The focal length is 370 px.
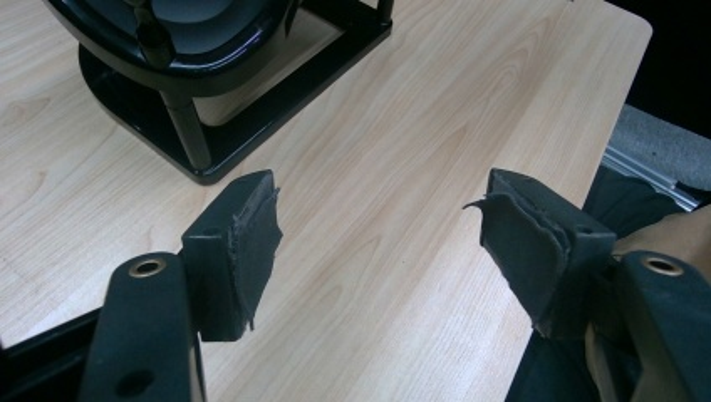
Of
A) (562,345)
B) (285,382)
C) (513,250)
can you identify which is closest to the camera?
(513,250)

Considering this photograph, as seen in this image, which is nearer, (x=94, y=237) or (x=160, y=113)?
(x=94, y=237)

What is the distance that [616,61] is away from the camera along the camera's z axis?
421 mm

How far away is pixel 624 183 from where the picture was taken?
0.427m

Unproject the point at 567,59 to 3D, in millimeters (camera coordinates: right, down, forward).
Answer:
(241, -162, 411)

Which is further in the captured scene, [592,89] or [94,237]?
[592,89]

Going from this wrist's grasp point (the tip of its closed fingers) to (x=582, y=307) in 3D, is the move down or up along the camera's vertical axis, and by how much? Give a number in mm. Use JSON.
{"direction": "down", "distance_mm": 20}

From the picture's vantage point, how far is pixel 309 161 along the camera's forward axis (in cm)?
30.0

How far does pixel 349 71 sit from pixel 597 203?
31.1 cm

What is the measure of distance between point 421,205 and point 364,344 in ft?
0.380

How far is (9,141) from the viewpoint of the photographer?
0.901ft

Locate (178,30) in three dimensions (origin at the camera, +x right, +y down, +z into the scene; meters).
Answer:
(-0.099, -0.096, 0.202)

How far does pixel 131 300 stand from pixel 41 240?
251mm

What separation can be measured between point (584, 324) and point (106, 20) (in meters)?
0.234

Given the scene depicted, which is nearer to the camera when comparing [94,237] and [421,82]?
[94,237]

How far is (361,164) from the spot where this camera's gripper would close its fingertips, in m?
0.196

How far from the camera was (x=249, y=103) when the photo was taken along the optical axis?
323 millimetres

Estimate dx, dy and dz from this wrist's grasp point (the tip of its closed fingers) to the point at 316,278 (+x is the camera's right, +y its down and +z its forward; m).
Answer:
(-0.037, 0.052, 0.141)

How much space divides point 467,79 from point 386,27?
0.101 m

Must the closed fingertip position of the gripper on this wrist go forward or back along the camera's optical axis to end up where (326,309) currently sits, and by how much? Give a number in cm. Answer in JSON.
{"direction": "forward", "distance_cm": 13.2}

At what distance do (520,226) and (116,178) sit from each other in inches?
11.34

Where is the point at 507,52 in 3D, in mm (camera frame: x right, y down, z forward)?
(169, -166, 404)

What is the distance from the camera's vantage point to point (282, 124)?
1.029ft

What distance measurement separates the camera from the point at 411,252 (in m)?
0.271

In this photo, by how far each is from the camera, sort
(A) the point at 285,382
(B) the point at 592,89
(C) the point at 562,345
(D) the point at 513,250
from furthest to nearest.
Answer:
1. (B) the point at 592,89
2. (C) the point at 562,345
3. (A) the point at 285,382
4. (D) the point at 513,250

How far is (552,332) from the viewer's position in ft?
0.258

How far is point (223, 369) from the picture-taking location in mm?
218
